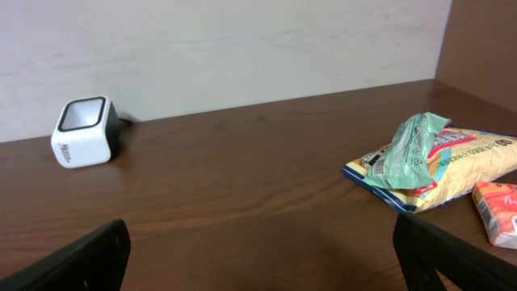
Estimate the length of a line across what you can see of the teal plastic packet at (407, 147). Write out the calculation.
Physical span: about 9.3 cm
Endpoints: (396, 188), (417, 114)
Span in pixels = sqrt((417 - 396)^2 + (188 - 114)^2) = 77 px
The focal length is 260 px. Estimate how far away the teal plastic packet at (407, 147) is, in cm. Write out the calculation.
Depth = focal length * physical span / span in pixels = 260 * 9.3 / 77 = 31.4 cm
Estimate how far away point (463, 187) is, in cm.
29.5
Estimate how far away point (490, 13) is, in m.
0.498
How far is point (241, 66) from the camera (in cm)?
55.7
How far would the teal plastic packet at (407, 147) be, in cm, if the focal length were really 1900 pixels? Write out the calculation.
Depth = focal length * physical span / span in pixels = 1900 * 9.3 / 77 = 229.5 cm
